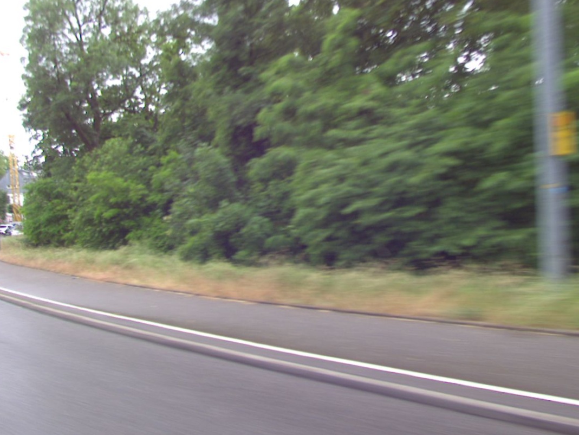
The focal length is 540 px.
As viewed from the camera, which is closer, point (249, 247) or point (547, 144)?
point (547, 144)

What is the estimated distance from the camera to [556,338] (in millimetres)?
6805

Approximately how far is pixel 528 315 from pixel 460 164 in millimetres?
4402

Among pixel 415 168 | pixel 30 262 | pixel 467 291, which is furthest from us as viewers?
pixel 30 262

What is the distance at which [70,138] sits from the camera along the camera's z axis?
36.6 meters

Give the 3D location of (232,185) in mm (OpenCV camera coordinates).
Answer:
(-1834, -987, 17291)

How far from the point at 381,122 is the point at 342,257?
3.57 m

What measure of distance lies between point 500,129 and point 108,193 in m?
19.8

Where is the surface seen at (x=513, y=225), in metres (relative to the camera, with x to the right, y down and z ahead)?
(4.23, 0.16, 10.58)

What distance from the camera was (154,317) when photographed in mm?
9721

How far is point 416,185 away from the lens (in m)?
11.6

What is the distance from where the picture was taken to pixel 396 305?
29.0 feet

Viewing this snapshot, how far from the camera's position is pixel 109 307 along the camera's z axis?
1124 cm

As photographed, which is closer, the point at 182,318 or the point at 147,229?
the point at 182,318

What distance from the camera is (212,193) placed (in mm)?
16823

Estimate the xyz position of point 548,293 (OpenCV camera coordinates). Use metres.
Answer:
(3.53, 1.01, 7.62)

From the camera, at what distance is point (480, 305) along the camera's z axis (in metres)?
8.08

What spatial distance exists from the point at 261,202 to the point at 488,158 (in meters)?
10.8

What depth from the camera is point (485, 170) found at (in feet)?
35.6

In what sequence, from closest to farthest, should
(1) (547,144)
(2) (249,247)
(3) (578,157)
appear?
1. (3) (578,157)
2. (1) (547,144)
3. (2) (249,247)

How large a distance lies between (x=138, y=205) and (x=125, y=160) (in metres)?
2.27

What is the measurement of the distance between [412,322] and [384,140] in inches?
186

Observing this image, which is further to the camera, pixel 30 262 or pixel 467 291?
pixel 30 262
